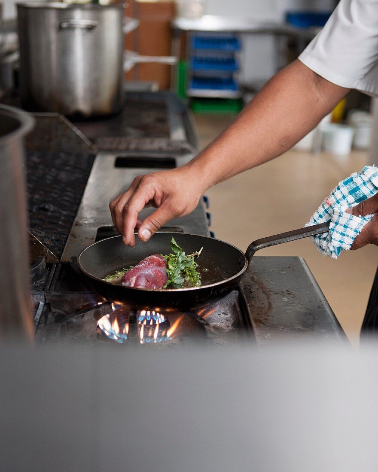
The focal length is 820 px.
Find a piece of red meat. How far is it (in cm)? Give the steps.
Pixel: (147, 273)
Edge pixels: (122, 284), (166, 265)
Size in the image = sqrt((166 - 122)^2 + (284 - 265)^2) = 48 px
Physical size ≈ 7.9 cm
Depth = focal length * physical size / size in the image = 820 * 7.9 / 48 = 135.0 cm
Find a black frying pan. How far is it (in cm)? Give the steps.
Pixel: (209, 260)
Edge pixels: (86, 275), (327, 230)
Size in the image = sqrt((327 - 86)^2 + (275 - 230)^2) = 245 px
Physical size ≈ 42.1 cm
Depth = focal length * physical size / size in the image = 820 * 42.1 / 245 = 140.9 cm
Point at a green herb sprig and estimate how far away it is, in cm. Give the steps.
Pixel: (182, 267)
Edge pixels: (172, 237), (192, 286)
Size in the image = sqrt((192 - 172)^2 + (286 - 237)^2) = 53 px
Physical size ≈ 8.9 cm
Depth = focal length * physical size / size in the image = 820 * 8.9 / 53 = 137.7 cm
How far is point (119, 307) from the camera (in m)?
1.29
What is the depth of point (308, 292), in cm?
134.2
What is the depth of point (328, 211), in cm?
135.4
